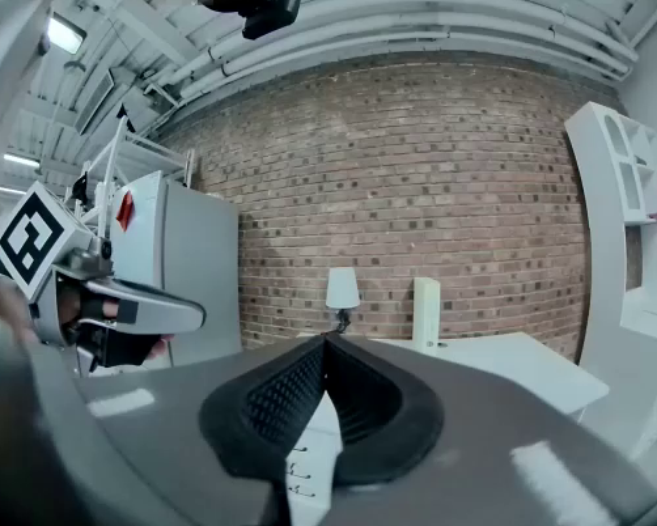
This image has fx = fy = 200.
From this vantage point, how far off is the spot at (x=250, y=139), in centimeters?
Roughly 115.4 centimeters.
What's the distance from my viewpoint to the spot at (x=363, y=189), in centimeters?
98.0 centimeters or so.
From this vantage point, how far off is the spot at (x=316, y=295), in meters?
It's about 1.081 meters away.
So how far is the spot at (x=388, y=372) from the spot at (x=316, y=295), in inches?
Approximately 40.3 inches.
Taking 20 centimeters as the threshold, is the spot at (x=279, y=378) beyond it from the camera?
No.
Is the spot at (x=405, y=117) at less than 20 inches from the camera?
No.
